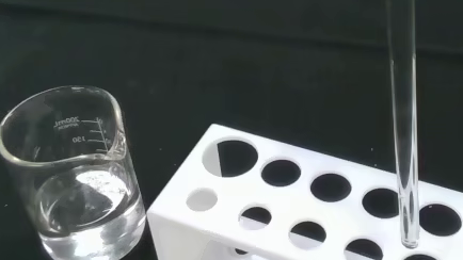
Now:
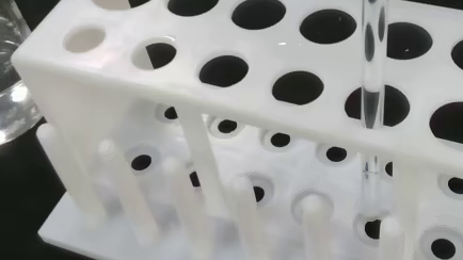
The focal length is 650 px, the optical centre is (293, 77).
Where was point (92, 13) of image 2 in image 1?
[206, 178]
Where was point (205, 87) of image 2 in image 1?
[295, 248]
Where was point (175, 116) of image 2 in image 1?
[243, 251]
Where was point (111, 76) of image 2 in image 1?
[225, 233]
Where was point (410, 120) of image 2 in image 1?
out of view
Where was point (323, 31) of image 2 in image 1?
[376, 202]
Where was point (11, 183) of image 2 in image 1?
out of view
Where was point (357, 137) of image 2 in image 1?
out of view
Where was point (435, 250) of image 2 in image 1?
out of view
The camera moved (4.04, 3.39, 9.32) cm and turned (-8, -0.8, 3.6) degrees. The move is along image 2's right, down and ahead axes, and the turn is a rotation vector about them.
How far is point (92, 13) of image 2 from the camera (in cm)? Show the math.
In image 1: (206, 178)
Lens distortion: small
Without the rotation = (206, 178) rotated by (8, 0.8, -3.6) degrees = (220, 91)
Shift in x = 220 − 92 = 128 px
Pixels from centre = 220 − 293 = -73 px
Depth = (focal length × move right − pixels from centre × move ahead) ÷ shift = (650 × 4.04 − (-73) × 9.32) ÷ 128 = (2626 − (-680.36)) ÷ 128 = 3306.36 ÷ 128 = 25.8 cm
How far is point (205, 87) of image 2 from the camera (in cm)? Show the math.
In image 1: (295, 248)
Lens distortion: small
Without the rotation = (295, 248) rotated by (8, 0.8, -3.6) degrees = (312, 153)
Shift in x = 312 − 205 = 107 px
Pixels from centre = 312 − 293 = 19 px
Depth = (focal length × move right − pixels from centre × move ahead) ÷ shift = (650 × 4.04 − 19 × 9.32) ÷ 107 = (2626 − 177.08) ÷ 107 = 2448.92 ÷ 107 = 22.9 cm
